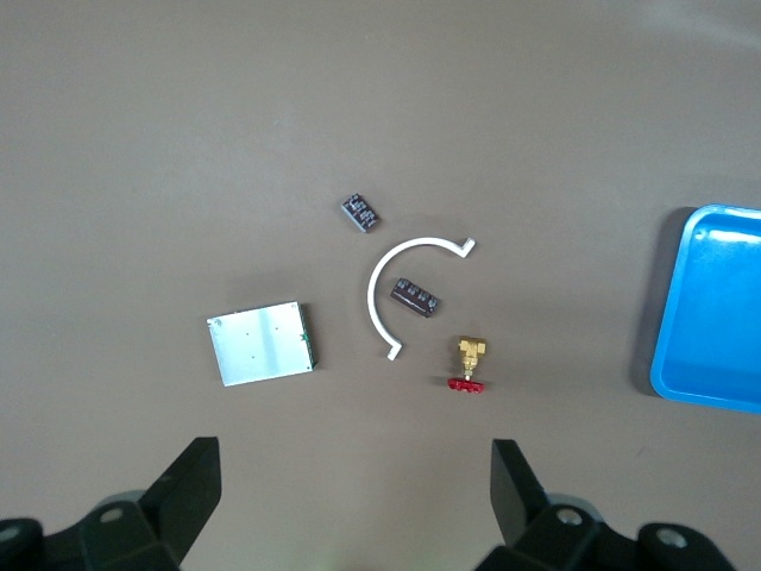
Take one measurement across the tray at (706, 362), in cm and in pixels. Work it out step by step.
Actual size ~ 26.3 cm
Edges: (705, 206), (705, 403)
Size in the image = 403 - 206 = 197 px
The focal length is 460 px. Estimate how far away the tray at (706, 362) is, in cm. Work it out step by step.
Depth = focal length * actual size / size in the image = 460 * 26.3 / 197 = 61.4 cm
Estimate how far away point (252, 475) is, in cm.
69.7
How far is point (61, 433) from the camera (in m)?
0.705
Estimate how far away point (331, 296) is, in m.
0.657
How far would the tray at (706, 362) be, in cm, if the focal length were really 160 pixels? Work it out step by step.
Depth = focal length * actual size / size in the image = 160 * 26.3 / 197 = 21.4 cm
